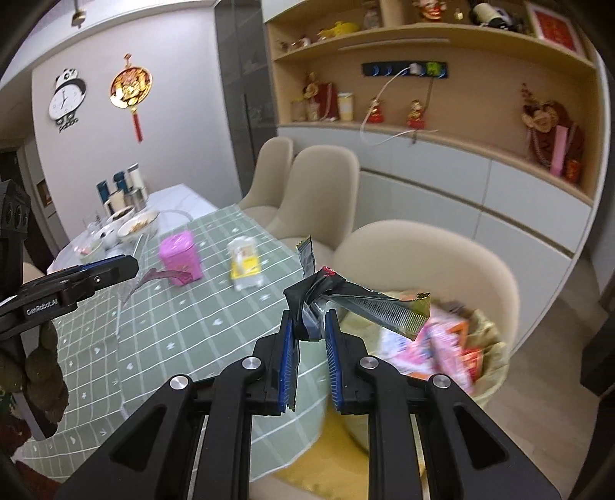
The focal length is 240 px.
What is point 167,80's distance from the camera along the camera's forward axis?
1.310 meters

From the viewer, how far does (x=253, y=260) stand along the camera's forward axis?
46.8cm

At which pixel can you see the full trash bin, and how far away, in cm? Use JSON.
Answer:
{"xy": [488, 369], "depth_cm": 22.2}

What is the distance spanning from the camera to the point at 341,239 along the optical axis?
0.951m

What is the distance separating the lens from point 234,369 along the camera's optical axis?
7.1 centimetres

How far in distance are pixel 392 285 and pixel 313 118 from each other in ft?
4.114

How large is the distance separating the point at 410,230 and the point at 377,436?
369 millimetres

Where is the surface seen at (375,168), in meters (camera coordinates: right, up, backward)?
(0.295, 0.395, -0.961)

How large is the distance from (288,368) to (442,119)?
1182mm

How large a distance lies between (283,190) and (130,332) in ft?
3.673

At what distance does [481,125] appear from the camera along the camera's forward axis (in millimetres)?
693

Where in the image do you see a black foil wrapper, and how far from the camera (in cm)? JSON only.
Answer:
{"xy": [318, 292], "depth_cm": 11.7}

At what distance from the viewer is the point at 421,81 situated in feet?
2.584

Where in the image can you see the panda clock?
(67, 100)

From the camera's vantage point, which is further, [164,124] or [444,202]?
[164,124]

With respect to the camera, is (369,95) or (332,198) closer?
(332,198)

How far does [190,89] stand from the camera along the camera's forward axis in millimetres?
1490

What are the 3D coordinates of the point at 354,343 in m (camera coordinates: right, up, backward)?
(0.019, -0.034, -0.091)

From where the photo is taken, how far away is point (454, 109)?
0.752 m

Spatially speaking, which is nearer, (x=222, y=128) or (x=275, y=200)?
(x=275, y=200)
